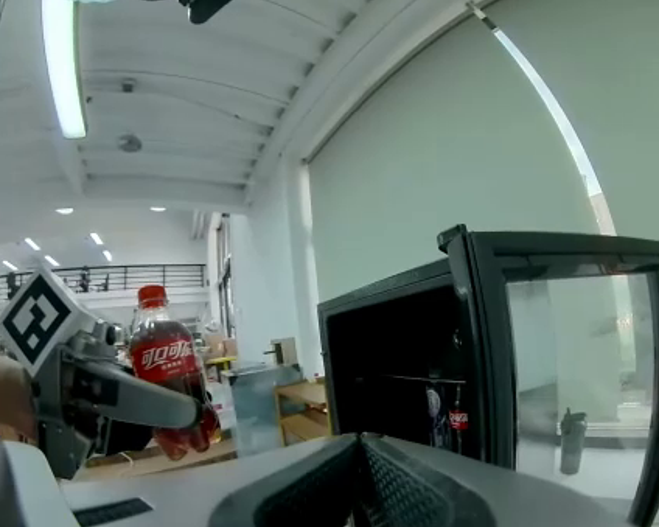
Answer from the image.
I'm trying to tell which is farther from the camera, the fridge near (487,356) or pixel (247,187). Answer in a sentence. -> Between the fridge near (487,356) and pixel (247,187), the one lying at greater depth is pixel (247,187).
